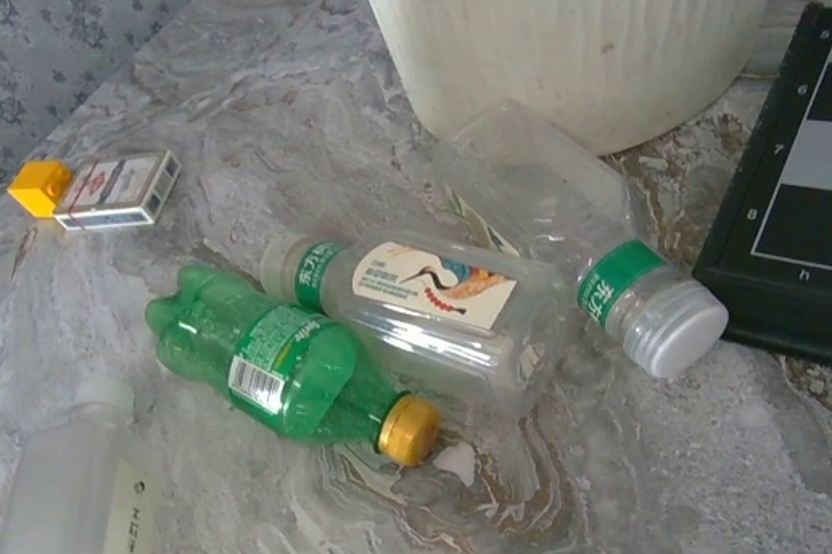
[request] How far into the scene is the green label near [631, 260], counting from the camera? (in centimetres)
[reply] 26.4 centimetres.
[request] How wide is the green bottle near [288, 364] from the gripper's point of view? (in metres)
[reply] 0.057 metres.
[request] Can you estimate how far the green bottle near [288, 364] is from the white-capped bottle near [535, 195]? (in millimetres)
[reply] 137 millimetres.
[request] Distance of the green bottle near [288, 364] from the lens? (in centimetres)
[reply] 28.4 centimetres.
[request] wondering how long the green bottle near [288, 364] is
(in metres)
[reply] 0.159 metres.
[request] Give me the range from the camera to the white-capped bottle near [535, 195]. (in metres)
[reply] 0.289 metres.
